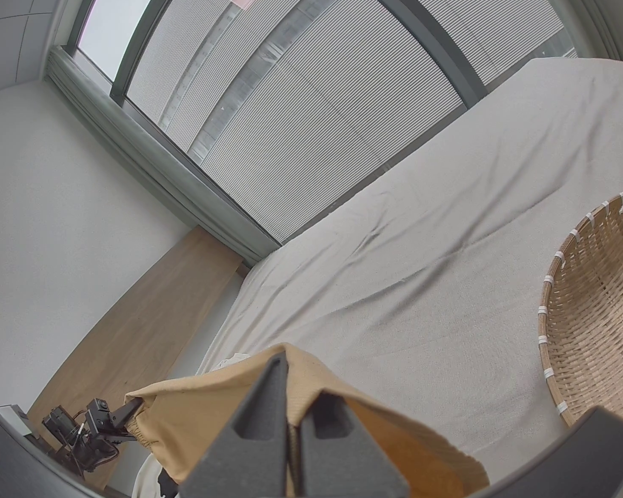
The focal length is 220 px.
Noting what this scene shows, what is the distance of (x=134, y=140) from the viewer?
987 millimetres

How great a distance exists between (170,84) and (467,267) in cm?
163.3

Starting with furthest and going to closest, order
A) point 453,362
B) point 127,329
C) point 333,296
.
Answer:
point 127,329 → point 333,296 → point 453,362

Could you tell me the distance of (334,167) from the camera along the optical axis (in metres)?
1.127

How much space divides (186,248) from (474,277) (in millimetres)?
1346

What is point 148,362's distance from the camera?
2.458ft

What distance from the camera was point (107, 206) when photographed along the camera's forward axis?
3.177ft

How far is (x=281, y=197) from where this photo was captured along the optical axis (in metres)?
1.274

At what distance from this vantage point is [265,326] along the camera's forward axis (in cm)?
72.9

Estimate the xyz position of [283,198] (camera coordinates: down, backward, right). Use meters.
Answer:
(-0.297, -1.278, -0.163)

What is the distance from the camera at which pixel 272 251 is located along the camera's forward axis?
1.390 m

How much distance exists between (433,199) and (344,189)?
0.682 metres

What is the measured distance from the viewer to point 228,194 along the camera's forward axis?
52.49 inches

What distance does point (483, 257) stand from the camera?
1.061ft

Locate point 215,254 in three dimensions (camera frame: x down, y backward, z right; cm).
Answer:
(4.1, -132.4, -60.8)

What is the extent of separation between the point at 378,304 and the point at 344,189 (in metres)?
0.859

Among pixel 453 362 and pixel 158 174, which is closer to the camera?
pixel 453 362

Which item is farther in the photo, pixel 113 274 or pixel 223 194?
pixel 223 194

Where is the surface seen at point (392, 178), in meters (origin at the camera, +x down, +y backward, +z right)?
(-0.282, -0.847, 0.333)

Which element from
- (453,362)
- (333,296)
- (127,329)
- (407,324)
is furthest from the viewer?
(127,329)

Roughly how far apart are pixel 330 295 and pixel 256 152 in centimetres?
93.9

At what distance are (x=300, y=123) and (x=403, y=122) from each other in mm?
515
